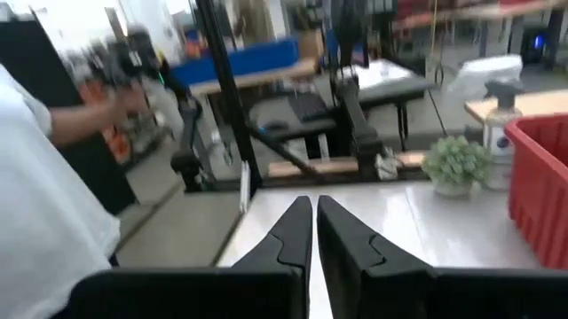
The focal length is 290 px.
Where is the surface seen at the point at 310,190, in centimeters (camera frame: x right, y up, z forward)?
(8.3, -9.9, 94.3)

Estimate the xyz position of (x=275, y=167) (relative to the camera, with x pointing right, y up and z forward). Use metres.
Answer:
(-0.035, -0.027, 1.099)

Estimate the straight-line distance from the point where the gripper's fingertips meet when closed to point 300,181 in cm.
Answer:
88.2

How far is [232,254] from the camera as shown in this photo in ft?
2.418

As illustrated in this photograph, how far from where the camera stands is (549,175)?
1.461 feet

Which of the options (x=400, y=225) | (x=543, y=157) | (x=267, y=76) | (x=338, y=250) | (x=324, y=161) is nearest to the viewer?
(x=338, y=250)

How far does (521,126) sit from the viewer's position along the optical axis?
1.951 feet

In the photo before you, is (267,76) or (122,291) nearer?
(122,291)

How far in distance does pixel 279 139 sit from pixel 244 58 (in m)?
1.346

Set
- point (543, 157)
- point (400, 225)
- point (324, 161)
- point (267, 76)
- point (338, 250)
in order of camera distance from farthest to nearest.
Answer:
point (267, 76), point (324, 161), point (400, 225), point (543, 157), point (338, 250)

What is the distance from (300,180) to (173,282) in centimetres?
96.4

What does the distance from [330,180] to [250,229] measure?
0.310 meters

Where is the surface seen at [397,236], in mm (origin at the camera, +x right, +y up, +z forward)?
(274, -184, 697)

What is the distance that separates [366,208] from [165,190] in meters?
2.403

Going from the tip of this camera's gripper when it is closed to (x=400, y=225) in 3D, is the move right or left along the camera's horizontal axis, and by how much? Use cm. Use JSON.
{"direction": "right", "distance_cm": 28.5}

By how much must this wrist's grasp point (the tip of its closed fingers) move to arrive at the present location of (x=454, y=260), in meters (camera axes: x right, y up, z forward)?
(0.351, -0.195, 0.494)

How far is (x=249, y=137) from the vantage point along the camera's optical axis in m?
0.952

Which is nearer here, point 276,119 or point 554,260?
point 554,260

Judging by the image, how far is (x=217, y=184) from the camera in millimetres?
1036

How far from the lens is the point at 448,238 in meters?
0.660

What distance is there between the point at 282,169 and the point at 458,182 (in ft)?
1.873

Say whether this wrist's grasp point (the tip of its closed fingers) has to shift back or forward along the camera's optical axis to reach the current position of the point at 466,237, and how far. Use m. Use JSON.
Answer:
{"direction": "forward", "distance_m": 0.545}

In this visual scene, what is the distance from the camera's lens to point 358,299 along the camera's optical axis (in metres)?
0.061

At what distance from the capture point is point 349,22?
25.45 inches

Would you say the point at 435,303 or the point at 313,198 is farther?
the point at 313,198

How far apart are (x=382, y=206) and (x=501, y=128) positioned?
354 mm

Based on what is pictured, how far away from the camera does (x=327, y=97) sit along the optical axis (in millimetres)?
1527
